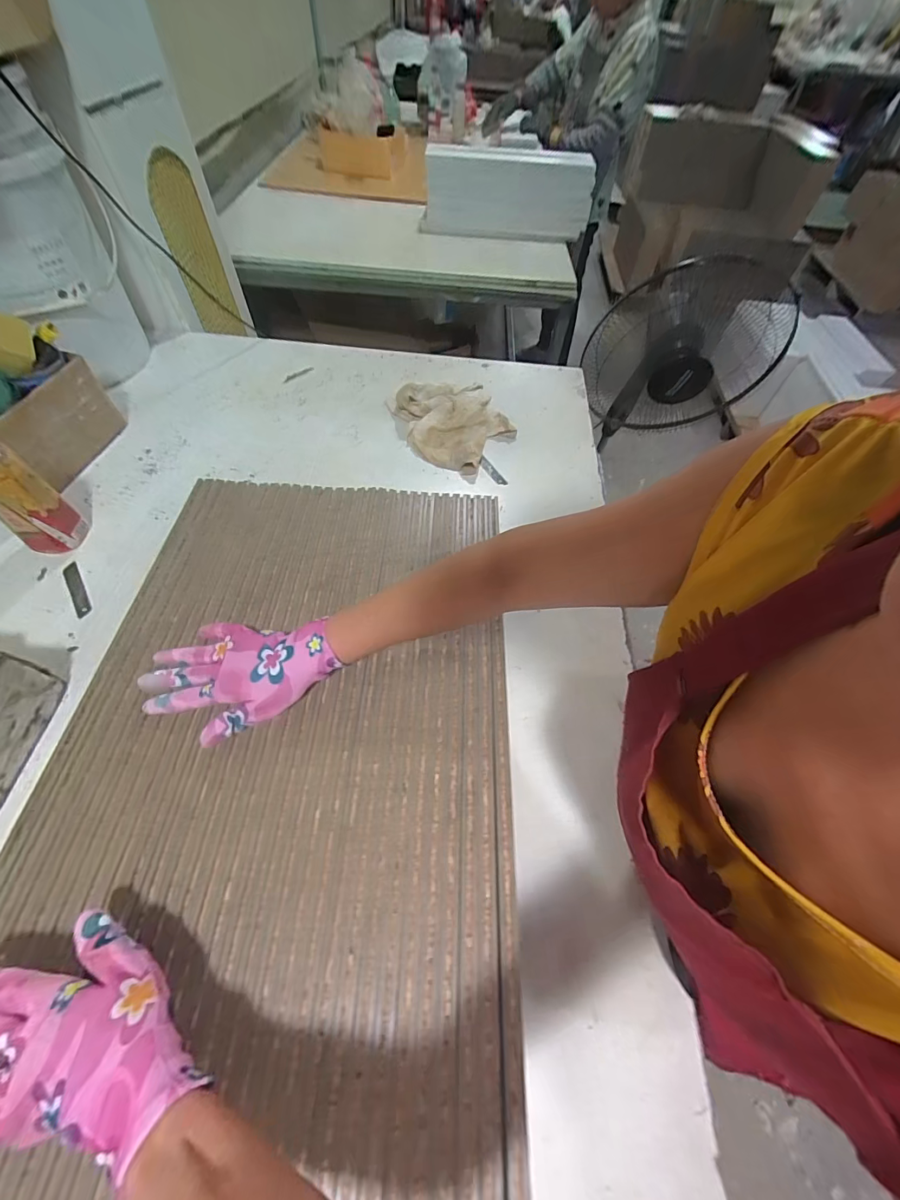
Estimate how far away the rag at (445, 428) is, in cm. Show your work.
Opposite edges: (399, 427), (516, 428)
Real size ≈ 21.7 cm
Size in the image = √((516 - 399)² + (428 - 427)²) = 117 px
Focal length ≈ 430 px
Distance = focal length · real size / size in the image = 430 · 21.7 / 117 = 79.8 cm
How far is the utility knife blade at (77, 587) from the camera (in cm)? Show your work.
Opposite edges: (68, 564), (86, 616)
Real size ≈ 7.5 cm
Size in the image = √((86 - 68)² + (616 - 564)²) = 55 px
Distance = focal length · real size / size in the image = 430 · 7.5 / 55 = 58.6 cm
